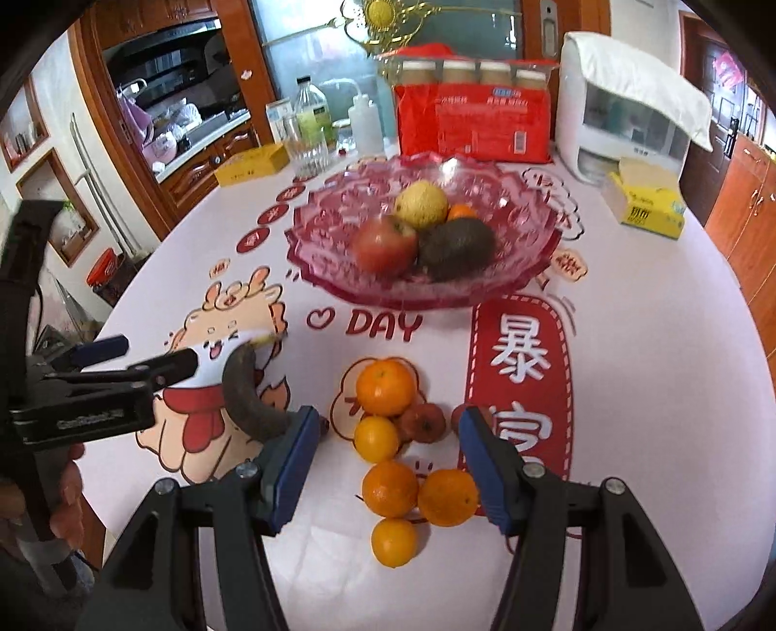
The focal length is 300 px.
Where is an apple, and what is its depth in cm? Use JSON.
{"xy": [383, 246], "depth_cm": 26.6}
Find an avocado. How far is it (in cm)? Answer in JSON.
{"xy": [456, 248], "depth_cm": 26.0}
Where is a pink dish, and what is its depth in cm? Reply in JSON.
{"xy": [515, 211], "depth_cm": 29.4}
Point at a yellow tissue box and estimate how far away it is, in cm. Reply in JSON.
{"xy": [262, 160], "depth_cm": 52.6}
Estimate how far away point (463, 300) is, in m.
0.197
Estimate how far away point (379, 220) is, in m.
0.274
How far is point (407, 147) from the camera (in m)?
0.451
